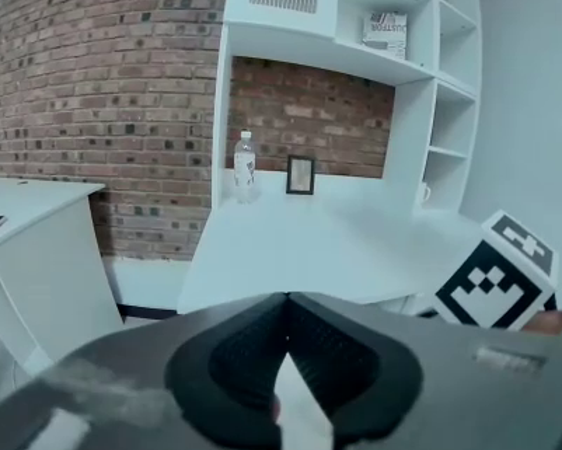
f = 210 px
The spot at (264, 196) has a depth from the camera of 74.9 cm.
Of the spot at (152, 306) and the spot at (344, 132), the one nearer the lens is the spot at (344, 132).
The depth of the spot at (182, 58) minus the depth of the spot at (222, 227) comes out to 10.0 cm.
The image puts the spot at (142, 243) at a depth of 90.4 cm.
In the real scene, the spot at (437, 48) and the spot at (182, 58) are separated by 95.4 cm, point to point.
